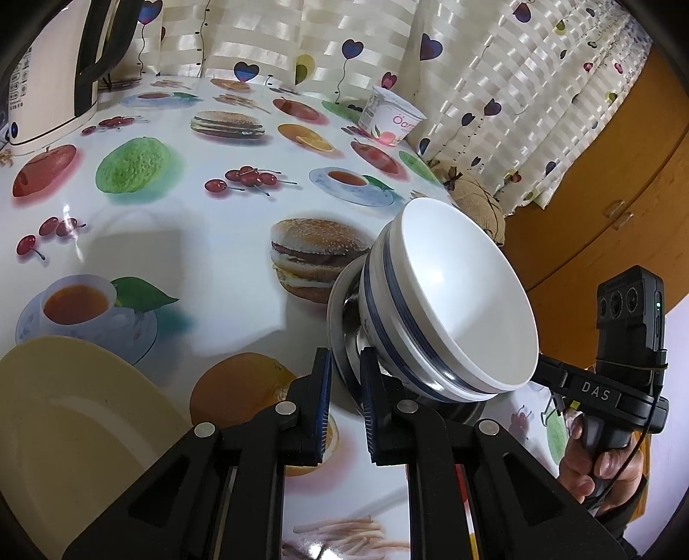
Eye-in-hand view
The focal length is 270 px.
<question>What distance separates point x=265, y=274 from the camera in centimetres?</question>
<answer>It's about 17.2 cm away.</answer>
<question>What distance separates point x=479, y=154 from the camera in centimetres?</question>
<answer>It's about 74.3 cm away.</answer>
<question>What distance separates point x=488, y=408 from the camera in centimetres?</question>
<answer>It's about 20.2 cm away.</answer>
